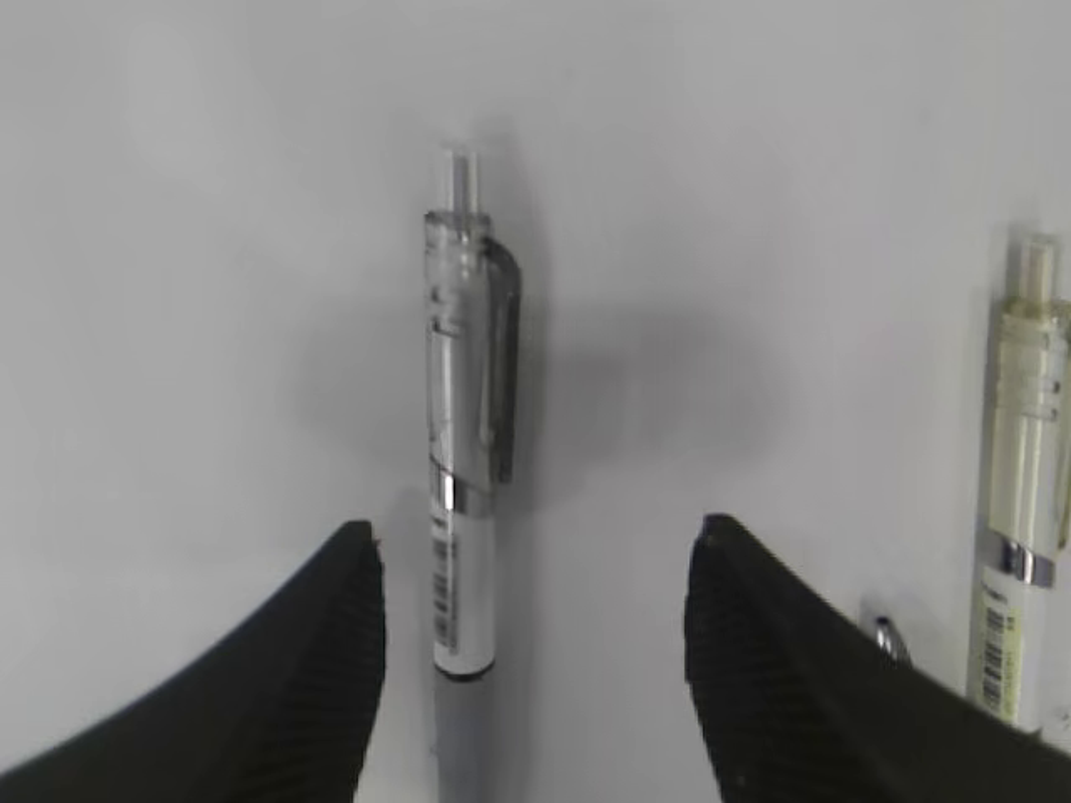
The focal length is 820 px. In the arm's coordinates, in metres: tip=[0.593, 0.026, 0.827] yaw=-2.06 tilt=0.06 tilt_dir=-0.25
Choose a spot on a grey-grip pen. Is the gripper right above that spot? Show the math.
Grey-grip pen: pixel (462, 485)
Going straight down, the gripper lands at: (529, 443)
Offset right in the picture ≈ -0.012 m
Offset up in the picture ≈ -0.003 m
Picture right, in the arm's axes = (cos(yaw), sin(yaw)) = (cos(-2.06), sin(-2.06)) = (-0.470, -0.883)
Picture up, in the arm's axes = (-sin(yaw), cos(yaw)) = (0.883, -0.470)
Move = offset right × picture right + offset up × picture up = -0.012 × (-0.470, -0.883) + (-0.003) × (0.883, -0.470) = (0.003, 0.012) m
Target = tip + move = (0.593, 0.026) + (0.003, 0.012) = (0.596, 0.038) m
Length of the move = √(0.003² + 0.012²) = 0.012 m
Lined up (within 0.02 m)? 0.012 < 0.02, so yes
